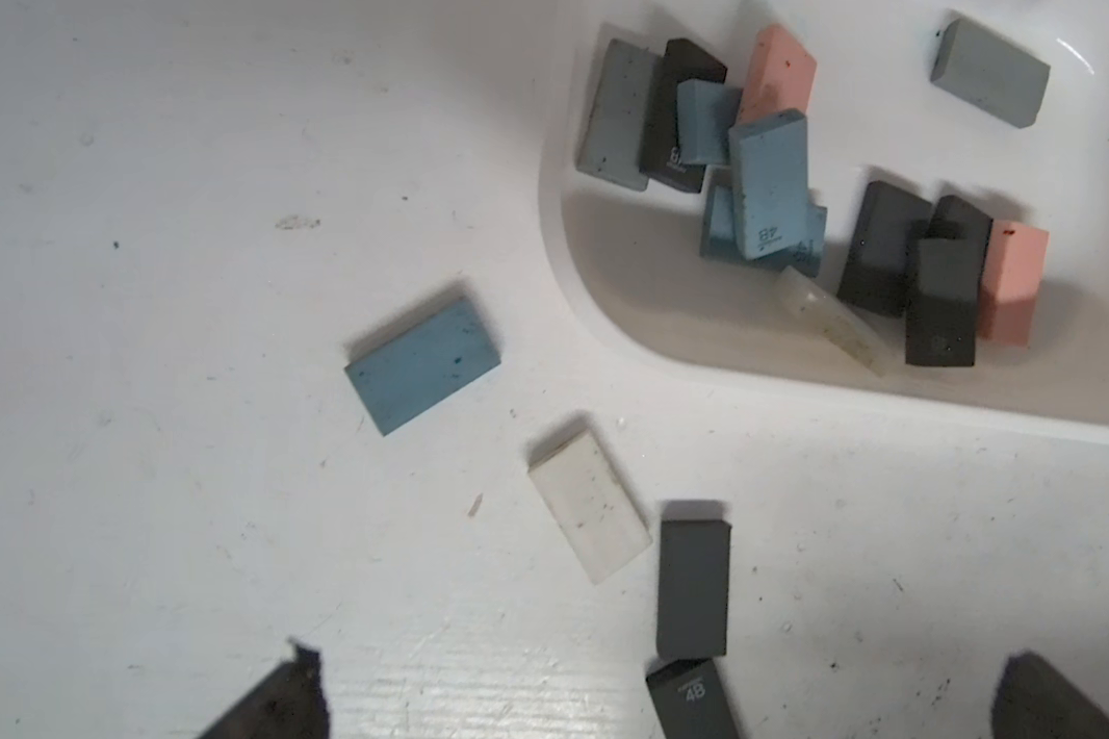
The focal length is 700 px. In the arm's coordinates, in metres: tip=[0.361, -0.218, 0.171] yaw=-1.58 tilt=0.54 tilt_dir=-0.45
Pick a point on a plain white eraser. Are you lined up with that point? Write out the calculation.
Plain white eraser: at (575, 477)
Spot straight below the gripper: (543, 460)
Offset right in the picture ≈ 0.011 m
Offset up in the picture ≈ -0.006 m
Picture right, in the arm's axes = (cos(yaw), sin(yaw)) = (cos(-1.58), sin(-1.58)) = (-0.009, -1.000)
Picture up, in the arm's axes = (-sin(yaw), cos(yaw)) = (1.000, -0.009)
Move = offset right × picture right + offset up × picture up = 0.011 × (-0.009, -1.000) + (-0.006) × (1.000, -0.009) = (-0.006, -0.011) m
Target = tip + move = (0.361, -0.218) + (-0.006, -0.011) = (0.355, -0.229) m
Distance to move = √((-0.006)² + (-0.011)²) = 0.013 m
Lined up (within 0.02 m)? 0.013 < 0.02, so yes
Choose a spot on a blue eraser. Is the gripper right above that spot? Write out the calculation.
Blue eraser: at (422, 364)
Spot straight below the gripper: (543, 460)
Offset right in the picture ≈ -0.039 m
Offset up in the picture ≈ 0.031 m
Picture right, in the arm's axes = (cos(yaw), sin(yaw)) = (cos(-1.58), sin(-1.58)) = (-0.009, -1.000)
Picture up, in the arm's axes = (-sin(yaw), cos(yaw)) = (1.000, -0.009)
Move = offset right × picture right + offset up × picture up = -0.039 × (-0.009, -1.000) + 0.031 × (1.000, -0.009) = (0.031, 0.039) m
Target = tip + move = (0.361, -0.218) + (0.031, 0.039) = (0.392, -0.179) m
Distance to move = √(0.031² + 0.039²) = 0.050 m
Lined up (within 0.02 m)? 0.050 ≥ 0.02, so no
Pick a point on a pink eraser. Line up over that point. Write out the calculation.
Pink eraser: at (1012, 273)
Spot straight below the gripper: (543, 460)
Offset right in the picture ≈ 0.177 m
Offset up in the picture ≈ 0.061 m
Picture right, in the arm's axes = (cos(yaw), sin(yaw)) = (cos(-1.58), sin(-1.58)) = (-0.009, -1.000)
Picture up, in the arm's axes = (-sin(yaw), cos(yaw)) = (1.000, -0.009)
Move = offset right × picture right + offset up × picture up = 0.177 × (-0.009, -1.000) + 0.061 × (1.000, -0.009) = (0.059, -0.178) m
Target = tip + move = (0.361, -0.218) + (0.059, -0.178) = (0.420, -0.396) m
Distance to move = √(0.059² + (-0.178)²) = 0.188 m
Lined up before the move (within 0.02 m)? 0.188 ≥ 0.02, so no
